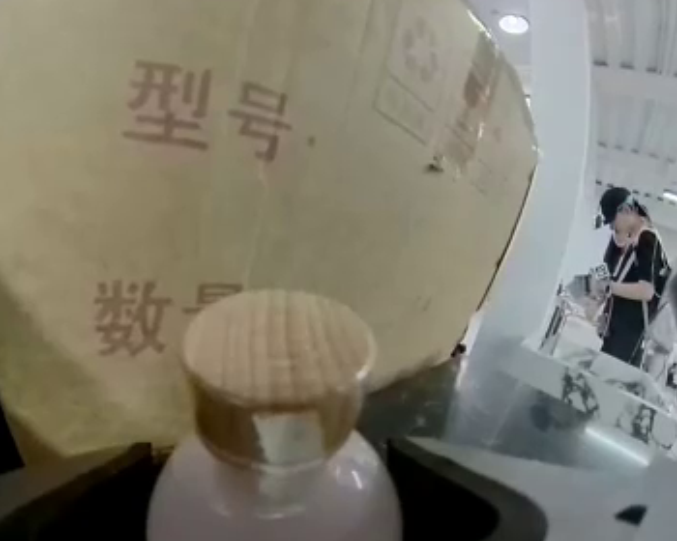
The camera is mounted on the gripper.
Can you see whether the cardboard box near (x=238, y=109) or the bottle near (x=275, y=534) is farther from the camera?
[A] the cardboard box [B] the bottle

[A] the cardboard box

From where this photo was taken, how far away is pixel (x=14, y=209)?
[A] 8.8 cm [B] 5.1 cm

[B] 5.1 cm

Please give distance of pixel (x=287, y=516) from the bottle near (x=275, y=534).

0.6 cm

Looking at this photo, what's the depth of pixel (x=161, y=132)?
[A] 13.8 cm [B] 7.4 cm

[B] 7.4 cm

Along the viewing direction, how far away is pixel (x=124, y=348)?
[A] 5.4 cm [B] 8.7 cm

[B] 8.7 cm

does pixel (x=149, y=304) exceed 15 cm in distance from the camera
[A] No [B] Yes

[A] No

